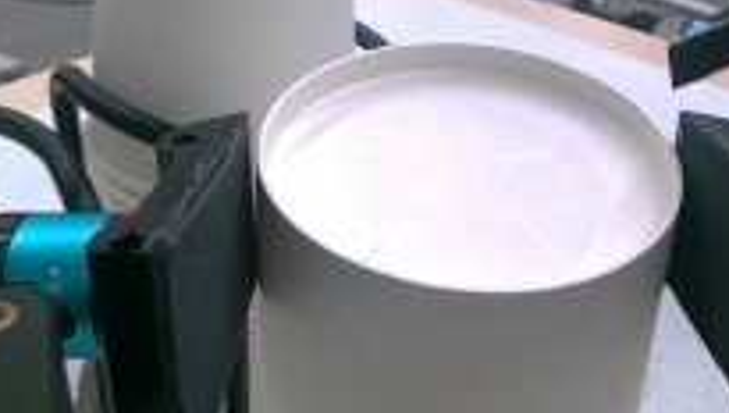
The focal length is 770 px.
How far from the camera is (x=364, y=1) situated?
0.625 meters

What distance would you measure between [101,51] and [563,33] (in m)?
0.499

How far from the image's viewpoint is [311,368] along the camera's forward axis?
3.42 inches

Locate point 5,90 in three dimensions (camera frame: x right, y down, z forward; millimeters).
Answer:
(-217, -70, 471)

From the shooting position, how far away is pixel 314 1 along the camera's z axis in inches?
6.90

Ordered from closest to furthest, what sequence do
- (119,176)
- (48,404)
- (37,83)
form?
(48,404) < (119,176) < (37,83)

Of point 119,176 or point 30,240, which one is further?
point 119,176

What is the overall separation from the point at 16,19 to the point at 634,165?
2209 millimetres

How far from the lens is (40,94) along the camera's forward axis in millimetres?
460

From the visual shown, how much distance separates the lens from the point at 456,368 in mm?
78

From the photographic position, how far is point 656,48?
611 millimetres

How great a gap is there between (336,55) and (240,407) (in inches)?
3.95

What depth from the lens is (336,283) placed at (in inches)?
3.12

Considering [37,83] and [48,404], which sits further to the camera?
[37,83]

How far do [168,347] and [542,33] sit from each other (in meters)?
0.575

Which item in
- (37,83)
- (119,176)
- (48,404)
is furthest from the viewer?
(37,83)

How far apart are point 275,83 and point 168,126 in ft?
0.084

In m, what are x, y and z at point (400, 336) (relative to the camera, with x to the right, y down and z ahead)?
(0.004, 0.013, 0.078)

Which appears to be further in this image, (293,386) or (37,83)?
(37,83)

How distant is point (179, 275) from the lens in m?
0.074

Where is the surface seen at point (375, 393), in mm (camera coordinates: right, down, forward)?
(1, 20, 82)

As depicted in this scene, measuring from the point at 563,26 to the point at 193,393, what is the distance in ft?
2.005

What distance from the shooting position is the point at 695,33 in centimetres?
34.7
